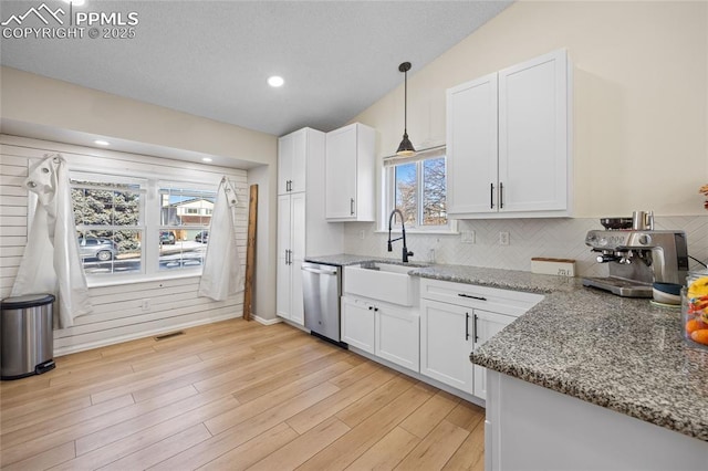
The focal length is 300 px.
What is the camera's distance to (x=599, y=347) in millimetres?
882

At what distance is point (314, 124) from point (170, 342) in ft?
10.4

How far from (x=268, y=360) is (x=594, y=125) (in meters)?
3.40

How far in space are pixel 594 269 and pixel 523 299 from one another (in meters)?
0.78

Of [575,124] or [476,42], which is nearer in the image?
[575,124]

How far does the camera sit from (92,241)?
10.7ft

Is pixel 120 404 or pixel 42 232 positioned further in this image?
pixel 42 232

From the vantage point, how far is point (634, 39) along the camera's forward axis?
6.64 ft

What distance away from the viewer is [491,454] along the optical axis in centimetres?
88

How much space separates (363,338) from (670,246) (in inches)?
90.2

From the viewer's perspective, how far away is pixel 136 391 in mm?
2342

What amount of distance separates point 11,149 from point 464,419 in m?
4.49

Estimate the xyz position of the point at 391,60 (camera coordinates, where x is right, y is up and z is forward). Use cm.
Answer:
(38, 179, 302)

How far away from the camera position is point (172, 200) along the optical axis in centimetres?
380

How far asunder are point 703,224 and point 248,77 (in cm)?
371

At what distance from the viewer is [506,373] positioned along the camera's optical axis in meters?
0.79

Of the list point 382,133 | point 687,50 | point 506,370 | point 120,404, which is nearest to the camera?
point 506,370

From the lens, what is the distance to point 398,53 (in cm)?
295

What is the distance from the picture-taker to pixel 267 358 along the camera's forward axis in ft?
9.64

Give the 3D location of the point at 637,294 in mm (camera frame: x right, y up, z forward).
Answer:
(1405, -293, 1463)

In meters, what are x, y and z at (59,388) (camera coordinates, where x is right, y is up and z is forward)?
(-2.37, -1.23, 2.38)

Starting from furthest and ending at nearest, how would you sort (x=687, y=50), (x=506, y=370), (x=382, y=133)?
(x=382, y=133) > (x=687, y=50) > (x=506, y=370)

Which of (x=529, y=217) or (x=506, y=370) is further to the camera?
(x=529, y=217)
